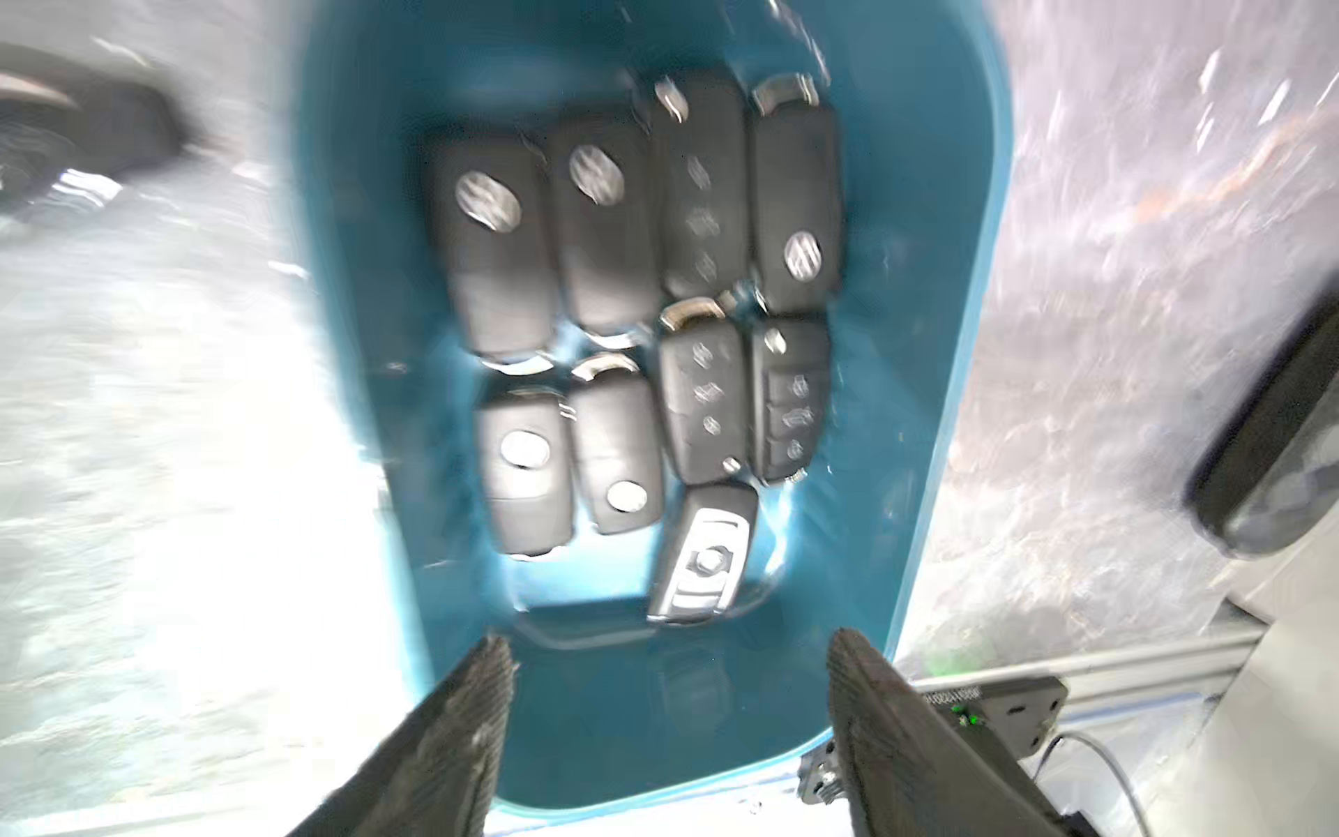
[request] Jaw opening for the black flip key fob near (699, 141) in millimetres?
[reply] Around 29 mm
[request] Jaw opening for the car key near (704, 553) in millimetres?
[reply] Around 37 mm
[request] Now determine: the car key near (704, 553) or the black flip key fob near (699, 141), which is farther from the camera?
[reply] The car key
